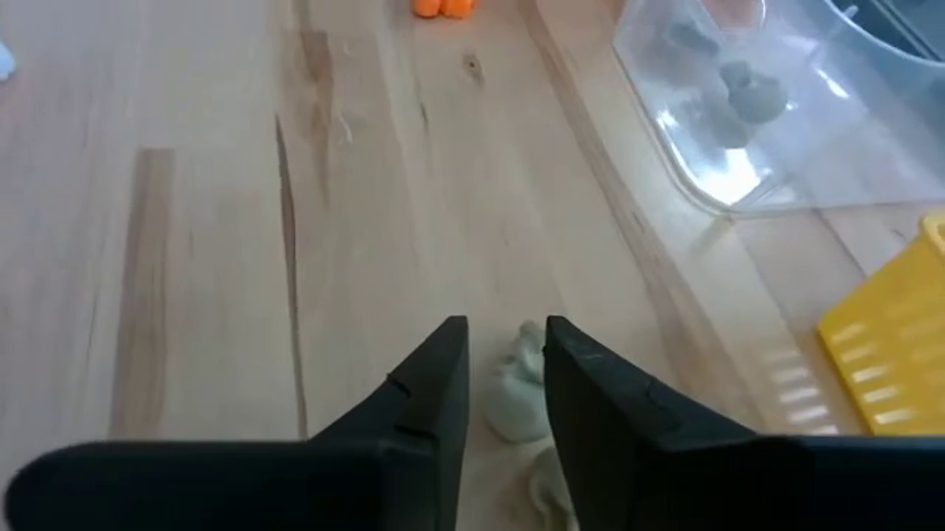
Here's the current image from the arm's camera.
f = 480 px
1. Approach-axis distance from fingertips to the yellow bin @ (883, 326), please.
4.0cm or so.
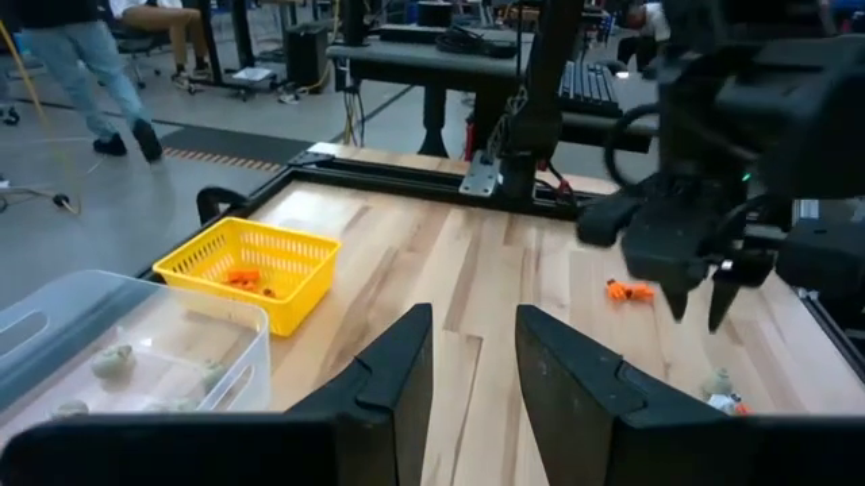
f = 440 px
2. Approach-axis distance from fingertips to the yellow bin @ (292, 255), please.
36.6cm or so.
